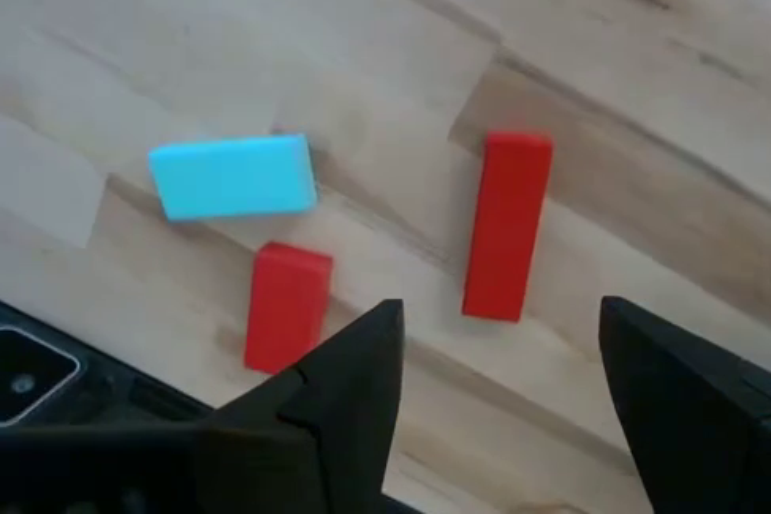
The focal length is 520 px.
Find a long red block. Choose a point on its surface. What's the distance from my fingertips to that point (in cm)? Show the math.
Where the fingertips would meet: at (509, 317), depth ~ 10.9 cm
Long red block: at (505, 225), depth ~ 20.4 cm
Ahead = object depth - fingertip depth = 20.4 - 10.9 = 9.5 cm
Right of the fingertips ~ 0.8 cm
Down from the fingertips ~ -2.0 cm
Total distance = sqrt(ahead**2 + right**2 + down**2) = sqrt(9.5**2 + 0.8**2 + (-2.0)**2) = 9.7 cm
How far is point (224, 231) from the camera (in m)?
0.226
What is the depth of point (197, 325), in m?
0.244
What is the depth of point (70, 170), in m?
0.223
